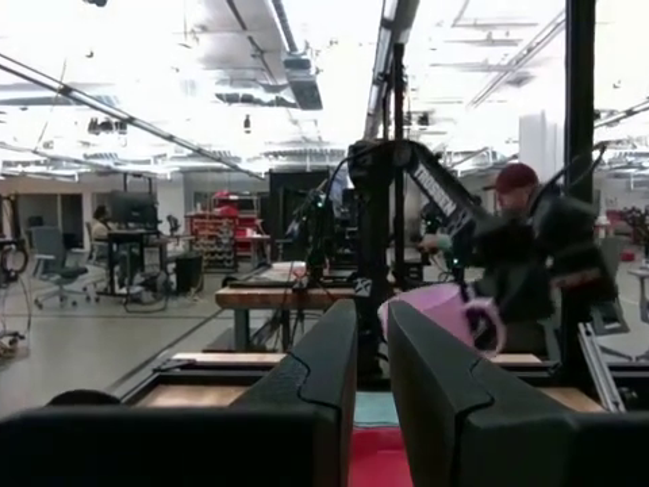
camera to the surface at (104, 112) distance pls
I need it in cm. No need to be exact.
Around 517 cm

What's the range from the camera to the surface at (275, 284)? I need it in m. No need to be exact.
Around 2.01 m

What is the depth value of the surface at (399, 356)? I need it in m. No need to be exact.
Around 0.09 m

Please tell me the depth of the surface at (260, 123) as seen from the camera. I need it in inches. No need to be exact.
Around 220 in

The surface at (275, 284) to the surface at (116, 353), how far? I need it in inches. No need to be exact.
Around 91 in

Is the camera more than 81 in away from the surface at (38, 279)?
Yes

